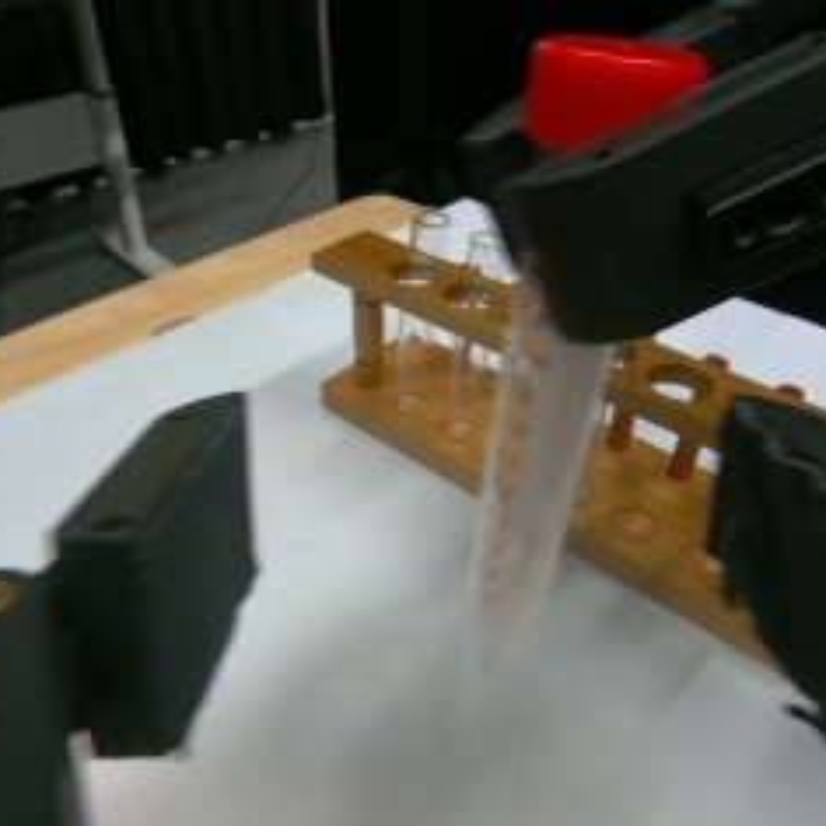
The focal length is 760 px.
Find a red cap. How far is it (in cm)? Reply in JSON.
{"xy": [607, 78], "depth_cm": 8.9}
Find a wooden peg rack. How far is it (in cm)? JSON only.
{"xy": [638, 530], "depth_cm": 30.3}
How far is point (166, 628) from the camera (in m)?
0.07
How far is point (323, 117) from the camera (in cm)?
263.7
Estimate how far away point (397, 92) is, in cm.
138.6
